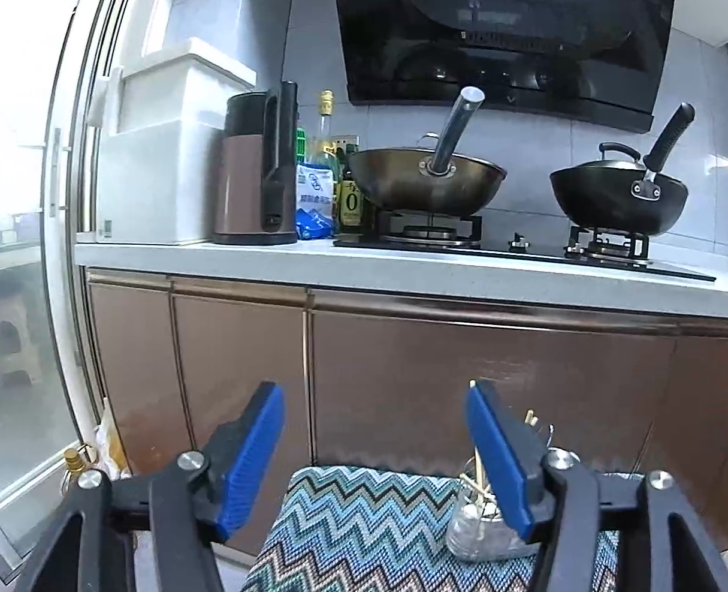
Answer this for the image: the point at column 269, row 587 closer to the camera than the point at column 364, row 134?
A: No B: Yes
B: Yes
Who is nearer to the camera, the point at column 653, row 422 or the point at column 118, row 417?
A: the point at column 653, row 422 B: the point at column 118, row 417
A: the point at column 653, row 422
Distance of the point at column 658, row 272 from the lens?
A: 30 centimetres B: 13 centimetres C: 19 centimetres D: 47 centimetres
D: 47 centimetres
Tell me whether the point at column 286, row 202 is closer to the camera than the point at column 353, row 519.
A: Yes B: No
B: No
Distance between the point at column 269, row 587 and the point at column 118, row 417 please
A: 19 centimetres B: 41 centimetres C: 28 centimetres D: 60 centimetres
D: 60 centimetres
